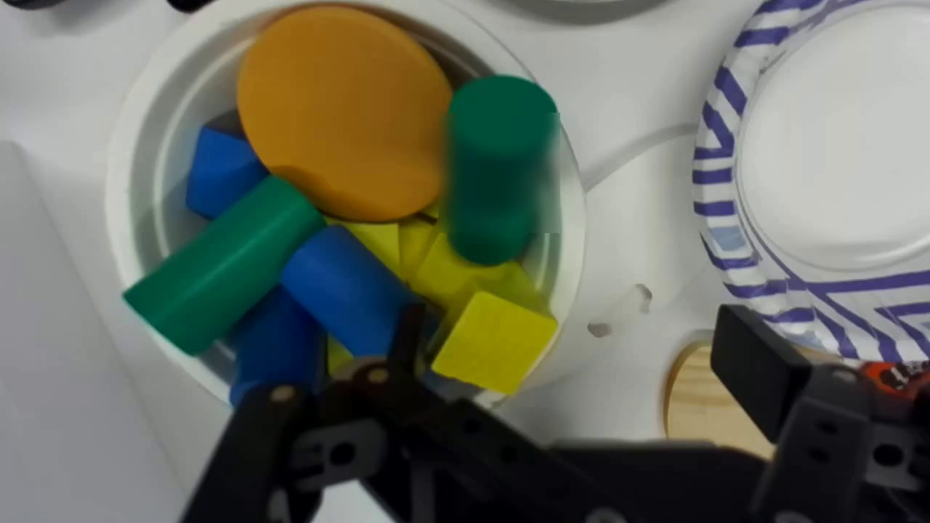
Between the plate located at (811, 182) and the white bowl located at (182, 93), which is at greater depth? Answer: The plate.
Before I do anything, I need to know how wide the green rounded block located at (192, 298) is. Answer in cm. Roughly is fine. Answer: 3cm.
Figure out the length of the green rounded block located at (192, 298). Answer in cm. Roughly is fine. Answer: 6cm.
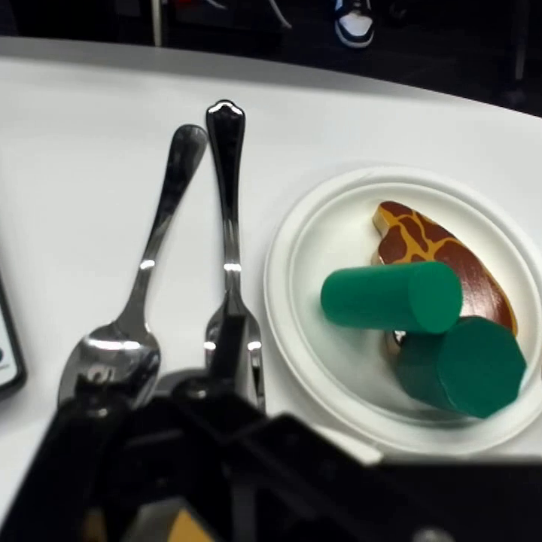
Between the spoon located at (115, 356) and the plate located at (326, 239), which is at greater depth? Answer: The plate.
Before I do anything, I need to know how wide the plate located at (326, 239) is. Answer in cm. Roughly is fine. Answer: 15cm.
